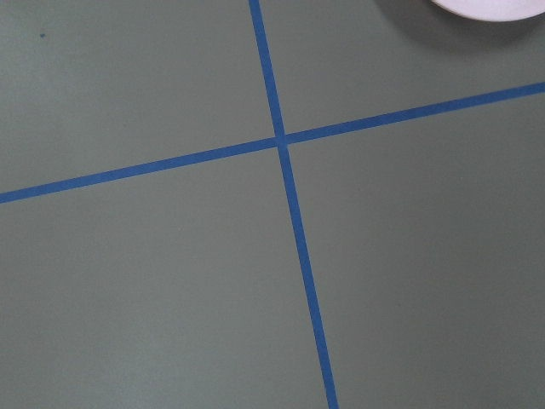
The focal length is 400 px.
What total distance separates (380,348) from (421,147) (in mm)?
209

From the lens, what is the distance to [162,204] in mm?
412

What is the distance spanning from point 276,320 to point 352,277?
0.091 meters

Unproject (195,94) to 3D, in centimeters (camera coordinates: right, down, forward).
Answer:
(-7.9, -11.5, 40.6)

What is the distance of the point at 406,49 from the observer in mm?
395

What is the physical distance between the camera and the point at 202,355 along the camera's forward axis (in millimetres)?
417

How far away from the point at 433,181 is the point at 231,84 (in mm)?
228

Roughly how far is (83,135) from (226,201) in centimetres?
16.5

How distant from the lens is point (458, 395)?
0.407 meters

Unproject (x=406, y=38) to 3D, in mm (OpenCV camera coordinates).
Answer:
(134, -167, 394)

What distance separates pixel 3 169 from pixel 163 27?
0.226m

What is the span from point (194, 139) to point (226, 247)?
11.7 centimetres

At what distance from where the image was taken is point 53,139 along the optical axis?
41.4 centimetres

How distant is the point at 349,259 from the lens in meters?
0.406

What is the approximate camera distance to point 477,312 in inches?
15.85

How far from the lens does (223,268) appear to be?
0.412 meters

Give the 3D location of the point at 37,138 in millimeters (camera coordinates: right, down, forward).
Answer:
(-248, -71, 415)

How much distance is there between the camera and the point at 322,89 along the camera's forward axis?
400mm
